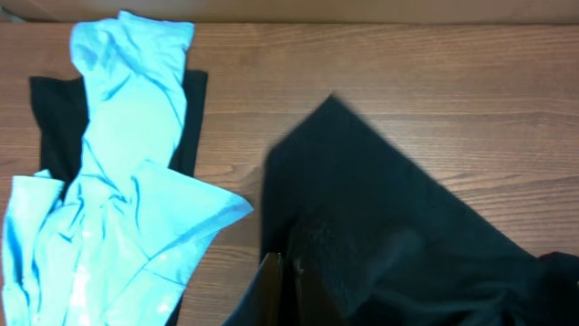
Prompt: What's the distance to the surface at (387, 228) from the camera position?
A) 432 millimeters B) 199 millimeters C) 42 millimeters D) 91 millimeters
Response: A

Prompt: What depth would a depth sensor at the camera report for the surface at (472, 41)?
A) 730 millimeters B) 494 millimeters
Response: B

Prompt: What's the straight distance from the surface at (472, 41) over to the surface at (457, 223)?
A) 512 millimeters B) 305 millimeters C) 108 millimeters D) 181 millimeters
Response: B

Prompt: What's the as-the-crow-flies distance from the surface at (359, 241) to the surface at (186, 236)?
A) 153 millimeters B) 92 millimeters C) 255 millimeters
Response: C

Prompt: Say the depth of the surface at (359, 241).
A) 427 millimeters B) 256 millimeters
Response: A

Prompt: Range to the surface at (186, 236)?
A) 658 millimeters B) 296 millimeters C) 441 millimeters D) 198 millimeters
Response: C

